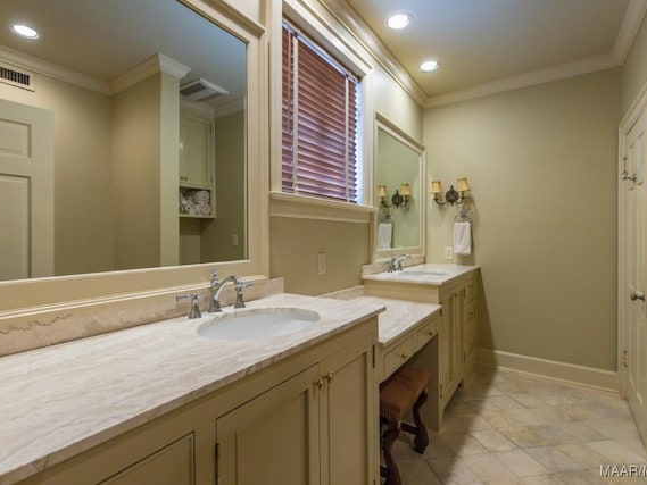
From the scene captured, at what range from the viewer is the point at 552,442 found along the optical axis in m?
2.14

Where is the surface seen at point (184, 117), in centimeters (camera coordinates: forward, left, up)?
(138, 57, 51)

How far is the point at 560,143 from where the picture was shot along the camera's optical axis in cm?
303

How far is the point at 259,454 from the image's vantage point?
84 centimetres

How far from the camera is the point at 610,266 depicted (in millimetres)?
2882

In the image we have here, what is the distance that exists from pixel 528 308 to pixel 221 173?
2974 mm

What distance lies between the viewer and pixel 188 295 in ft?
4.16

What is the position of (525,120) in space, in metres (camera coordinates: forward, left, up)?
(3.16, -1.81, 1.09)

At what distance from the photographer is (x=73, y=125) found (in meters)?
1.04

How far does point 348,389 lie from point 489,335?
2594mm

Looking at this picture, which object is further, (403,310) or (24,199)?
(403,310)

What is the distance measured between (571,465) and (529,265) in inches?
65.4

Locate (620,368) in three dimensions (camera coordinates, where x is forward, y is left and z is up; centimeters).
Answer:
(278, -231, -98)

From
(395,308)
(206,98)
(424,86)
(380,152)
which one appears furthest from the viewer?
(424,86)

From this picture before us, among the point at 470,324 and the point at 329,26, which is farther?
the point at 470,324

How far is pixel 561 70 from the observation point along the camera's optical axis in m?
2.99

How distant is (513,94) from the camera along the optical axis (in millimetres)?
3216

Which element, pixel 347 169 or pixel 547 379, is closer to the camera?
pixel 347 169

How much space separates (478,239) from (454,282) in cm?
104

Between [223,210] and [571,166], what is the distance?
117 inches

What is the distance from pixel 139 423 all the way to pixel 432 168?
351 cm

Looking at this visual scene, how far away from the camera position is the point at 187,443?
0.66m

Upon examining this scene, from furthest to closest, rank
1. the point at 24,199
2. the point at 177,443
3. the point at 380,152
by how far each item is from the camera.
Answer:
the point at 380,152 → the point at 24,199 → the point at 177,443
